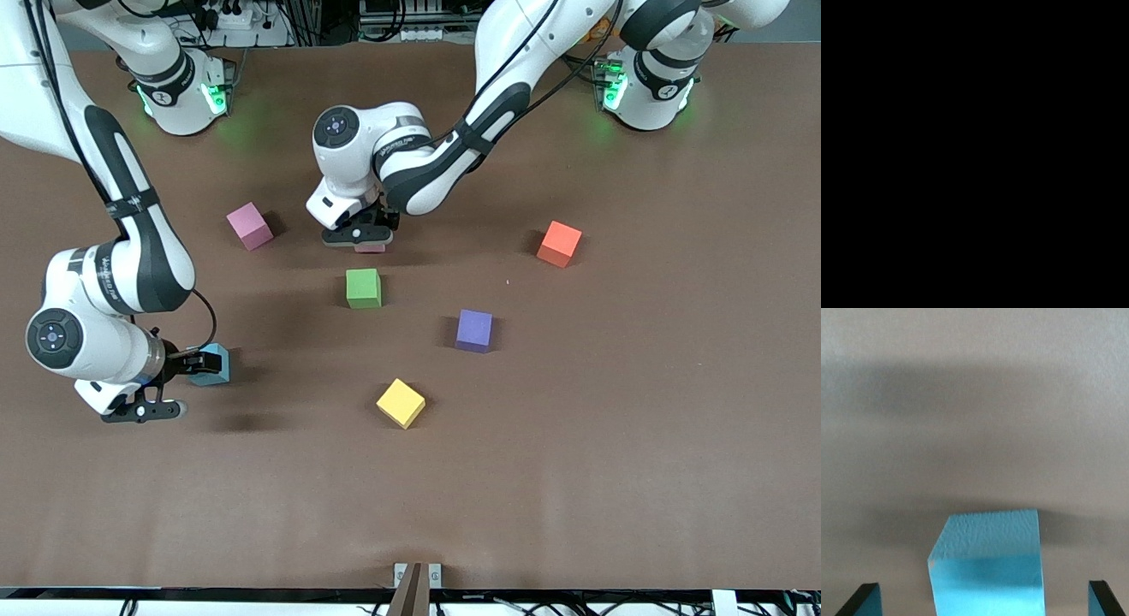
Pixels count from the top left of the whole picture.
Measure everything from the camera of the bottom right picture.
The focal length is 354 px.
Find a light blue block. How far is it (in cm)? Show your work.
Position in the image: (989, 593)
Opposite edges: (932, 590), (1042, 582)
Size in the image = √((1042 − 932)² + (590 − 582)²) = 110 px
Physical size ≈ 5.5 cm
Distance = focal length × physical size / size in the image = 354 × 5.5 / 110 = 17.7 cm
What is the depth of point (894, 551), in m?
0.243
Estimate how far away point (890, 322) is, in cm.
20.8
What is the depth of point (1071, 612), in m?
0.248
